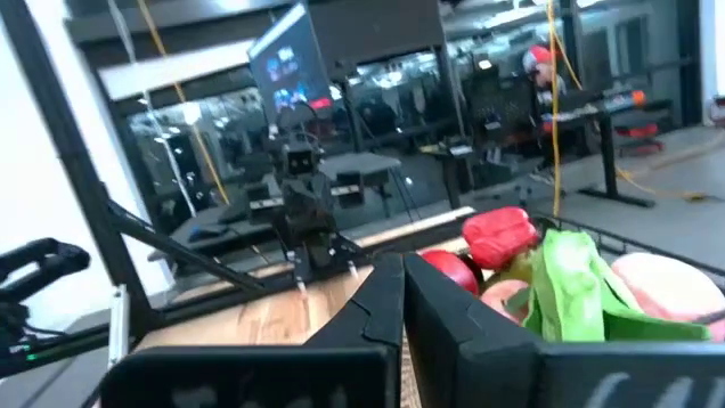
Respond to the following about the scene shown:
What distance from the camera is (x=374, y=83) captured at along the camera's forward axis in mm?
3637

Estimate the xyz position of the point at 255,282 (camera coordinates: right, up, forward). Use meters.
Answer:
(-0.212, -0.156, 0.742)

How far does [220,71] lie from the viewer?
3427mm

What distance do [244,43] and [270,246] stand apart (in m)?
2.941

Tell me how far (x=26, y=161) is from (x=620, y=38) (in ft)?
17.481

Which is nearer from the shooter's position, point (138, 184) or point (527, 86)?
point (527, 86)

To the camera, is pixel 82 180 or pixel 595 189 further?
pixel 595 189

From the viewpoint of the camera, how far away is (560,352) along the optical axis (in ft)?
0.112

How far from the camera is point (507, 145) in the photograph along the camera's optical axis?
7.622ft

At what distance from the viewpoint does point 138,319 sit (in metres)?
0.694

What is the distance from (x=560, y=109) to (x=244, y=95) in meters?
2.732

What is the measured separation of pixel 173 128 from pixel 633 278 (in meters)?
3.906

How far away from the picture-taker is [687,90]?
12.378 feet

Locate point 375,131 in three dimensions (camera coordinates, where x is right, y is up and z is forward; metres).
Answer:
(0.135, 0.726, 3.706)

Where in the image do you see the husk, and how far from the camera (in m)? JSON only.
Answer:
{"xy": [569, 296], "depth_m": 0.167}

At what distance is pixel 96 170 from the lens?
663 mm

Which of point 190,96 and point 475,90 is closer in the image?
point 475,90

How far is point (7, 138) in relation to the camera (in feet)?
8.564
